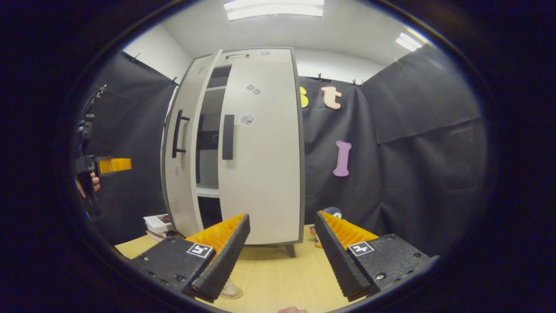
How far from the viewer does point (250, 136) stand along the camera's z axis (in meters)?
0.421

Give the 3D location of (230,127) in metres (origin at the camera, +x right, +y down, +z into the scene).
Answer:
(-0.152, -0.117, 0.411)

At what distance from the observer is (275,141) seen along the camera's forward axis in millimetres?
431

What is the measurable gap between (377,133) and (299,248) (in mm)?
1092

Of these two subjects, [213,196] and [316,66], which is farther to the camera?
[316,66]

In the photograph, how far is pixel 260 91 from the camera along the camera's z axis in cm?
43.5

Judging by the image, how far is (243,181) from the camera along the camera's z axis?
41.5 cm

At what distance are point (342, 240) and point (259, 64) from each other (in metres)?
0.653

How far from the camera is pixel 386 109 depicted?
2.535ft

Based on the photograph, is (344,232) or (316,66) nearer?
(344,232)

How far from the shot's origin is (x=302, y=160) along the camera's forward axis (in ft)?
1.467

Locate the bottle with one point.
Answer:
[229,290]

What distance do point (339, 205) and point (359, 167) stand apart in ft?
1.248

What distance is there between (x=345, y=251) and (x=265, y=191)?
36.6cm

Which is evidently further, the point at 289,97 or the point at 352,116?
the point at 352,116

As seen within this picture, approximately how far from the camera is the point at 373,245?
0.202 ft

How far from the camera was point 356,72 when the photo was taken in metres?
1.058

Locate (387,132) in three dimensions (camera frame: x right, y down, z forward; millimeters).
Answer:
(837, -241, 819)
